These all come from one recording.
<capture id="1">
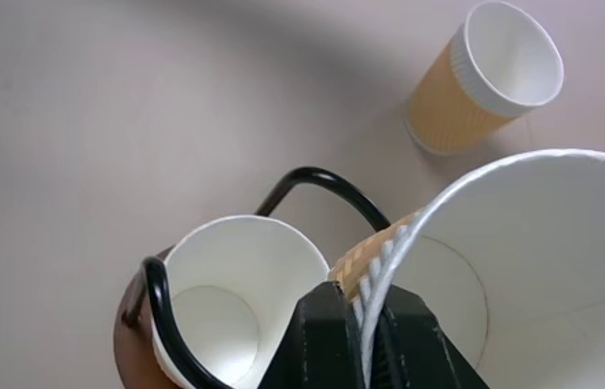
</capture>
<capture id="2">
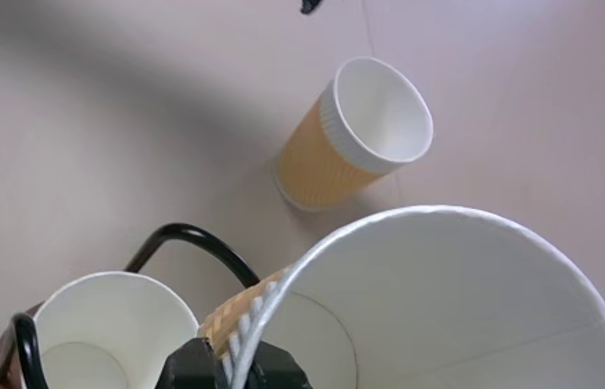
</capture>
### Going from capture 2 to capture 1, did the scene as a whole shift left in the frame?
No

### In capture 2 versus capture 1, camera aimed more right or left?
Right

